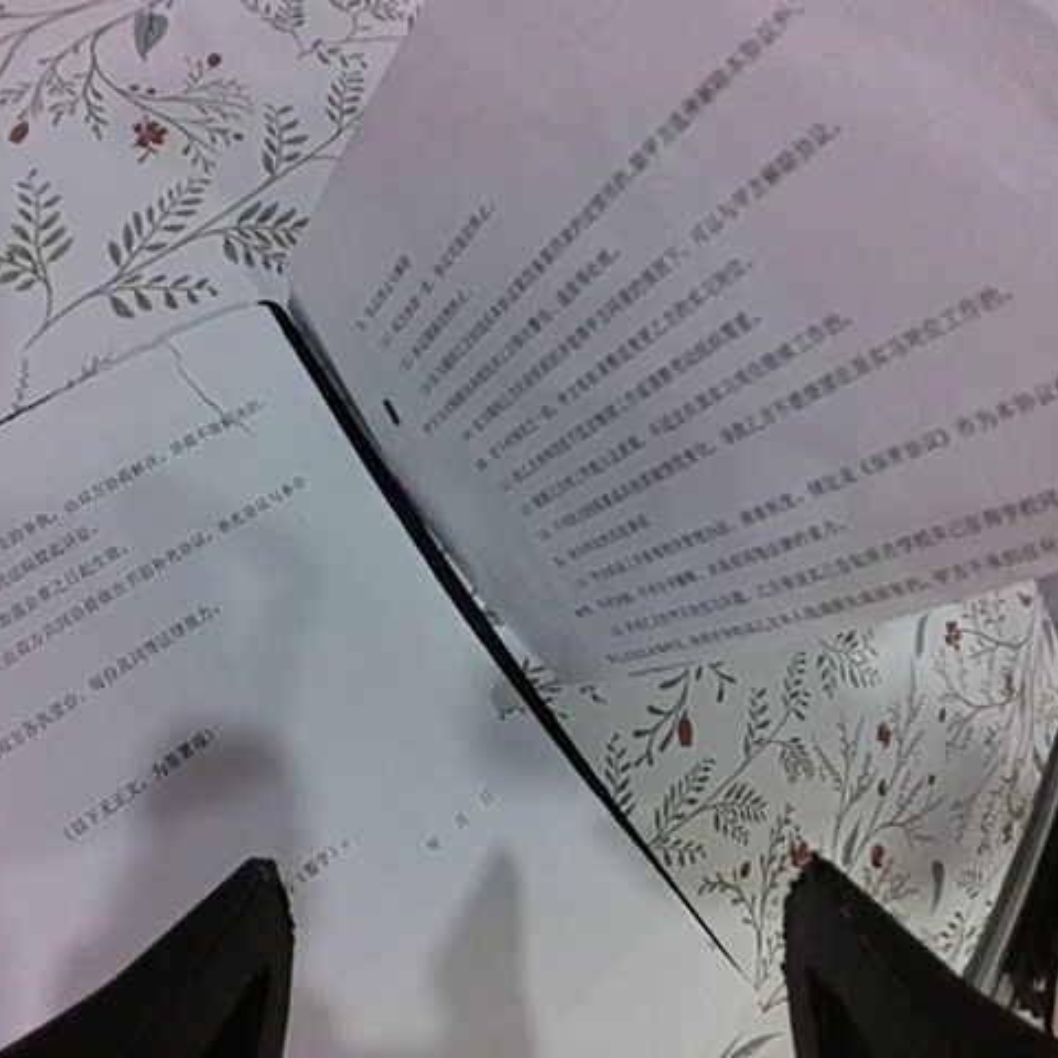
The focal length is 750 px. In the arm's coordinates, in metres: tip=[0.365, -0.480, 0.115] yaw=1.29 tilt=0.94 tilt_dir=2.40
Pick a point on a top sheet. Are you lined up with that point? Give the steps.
Top sheet: at (743, 320)
Where the gripper would land, going straight down: (321, 848)
Gap right in the picture: about 0.029 m
Gap up in the picture: about 0.092 m
Picture right, in the arm's axes = (cos(yaw), sin(yaw)) = (cos(1.29), sin(1.29)) = (0.277, 0.961)
Picture up, in the arm's axes = (-sin(yaw), cos(yaw)) = (-0.961, 0.277)
Move = gap right * picture right + gap up * picture up = 0.029 * (0.277, 0.961) + 0.092 * (-0.961, 0.277) = (-0.080, 0.053) m
Target = tip + move = (0.365, -0.480) + (-0.080, 0.053) = (0.285, -0.427) m
Length of the move = sqrt((-0.080)^2 + 0.053^2) = 0.096 m
Lined up (within 0.02 m)? 0.096 >= 0.02, so no
